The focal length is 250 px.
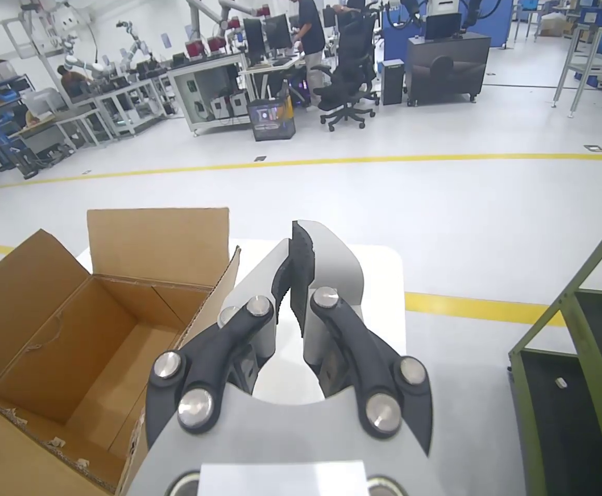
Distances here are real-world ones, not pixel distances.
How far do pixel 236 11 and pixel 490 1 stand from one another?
3.51 m

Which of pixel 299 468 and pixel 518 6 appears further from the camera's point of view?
pixel 518 6

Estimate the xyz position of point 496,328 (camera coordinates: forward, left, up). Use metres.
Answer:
(0.985, -0.786, -0.326)

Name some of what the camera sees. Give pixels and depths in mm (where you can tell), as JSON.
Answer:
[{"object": "box", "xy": [77, 332], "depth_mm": 424}, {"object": "dark green cart", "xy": [573, 390]}]

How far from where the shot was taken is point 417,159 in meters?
2.05

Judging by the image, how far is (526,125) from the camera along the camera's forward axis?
2175 millimetres

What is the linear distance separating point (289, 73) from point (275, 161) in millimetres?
1410

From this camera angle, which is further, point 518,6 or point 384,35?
point 518,6

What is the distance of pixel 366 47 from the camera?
7.389 feet

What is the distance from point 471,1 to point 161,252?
4220 mm

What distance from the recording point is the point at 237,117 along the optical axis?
3.31 meters

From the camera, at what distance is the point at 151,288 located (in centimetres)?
40.5

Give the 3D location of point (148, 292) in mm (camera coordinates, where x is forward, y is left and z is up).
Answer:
(417, 263, -77)

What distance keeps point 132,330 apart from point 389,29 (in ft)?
13.90

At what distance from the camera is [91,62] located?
3.87 metres

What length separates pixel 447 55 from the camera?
99.93 inches

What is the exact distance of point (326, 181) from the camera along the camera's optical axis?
80.33 inches

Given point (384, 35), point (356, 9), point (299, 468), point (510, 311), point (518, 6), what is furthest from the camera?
point (518, 6)
